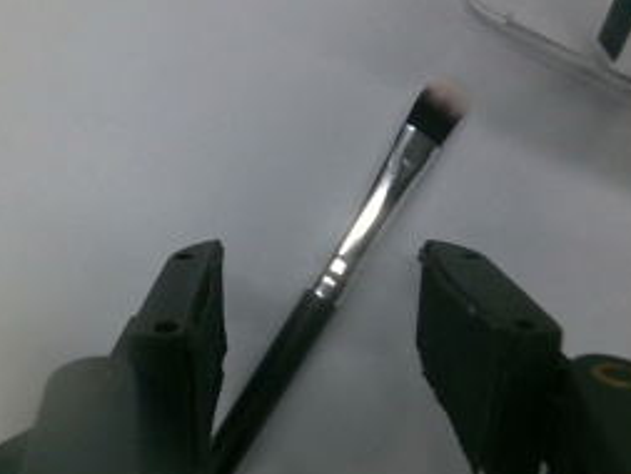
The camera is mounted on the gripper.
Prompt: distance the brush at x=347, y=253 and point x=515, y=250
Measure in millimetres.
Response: 34 mm.

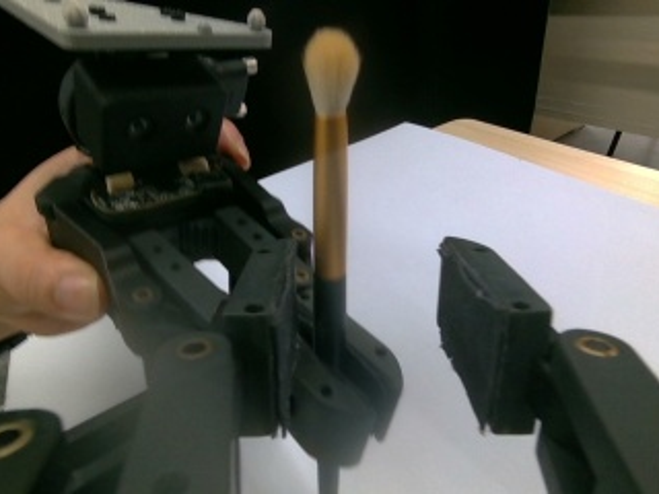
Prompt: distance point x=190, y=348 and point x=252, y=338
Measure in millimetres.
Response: 9 mm.

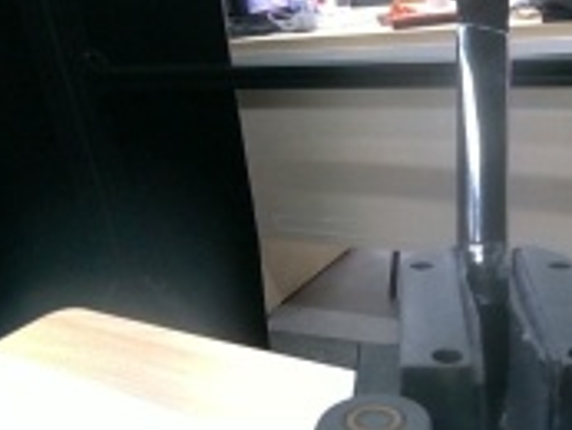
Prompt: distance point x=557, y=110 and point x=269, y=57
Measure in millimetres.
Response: 549 mm.

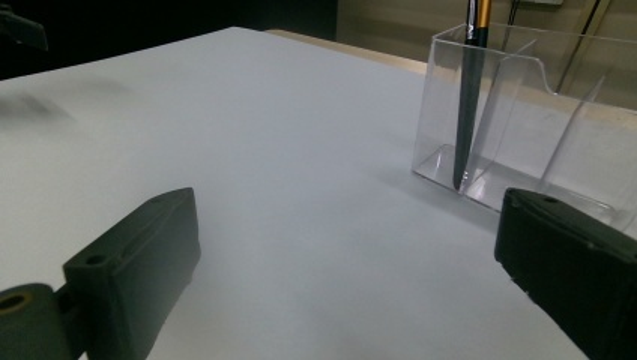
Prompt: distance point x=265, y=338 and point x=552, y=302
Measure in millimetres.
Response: 120 mm.

